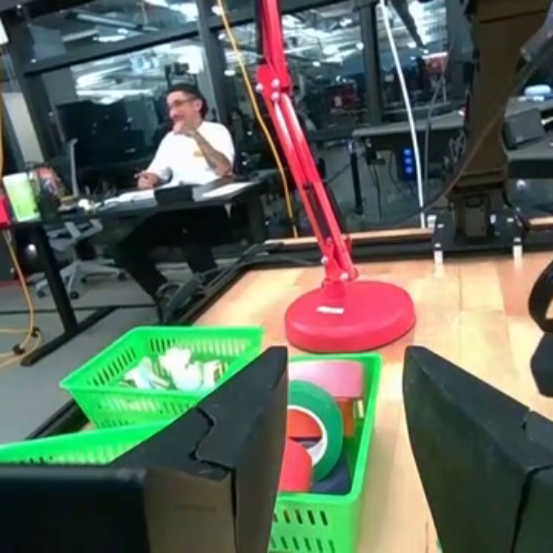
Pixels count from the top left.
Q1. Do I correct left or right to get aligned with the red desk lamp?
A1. right

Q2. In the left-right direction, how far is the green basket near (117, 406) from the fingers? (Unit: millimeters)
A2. 164 left

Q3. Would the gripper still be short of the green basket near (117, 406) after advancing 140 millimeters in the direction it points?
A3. Yep

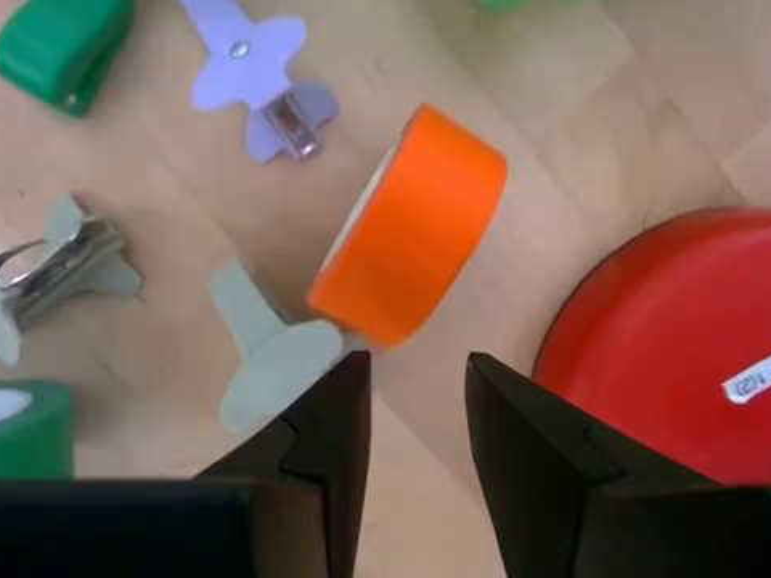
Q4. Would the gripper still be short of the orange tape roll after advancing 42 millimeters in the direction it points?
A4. Nope

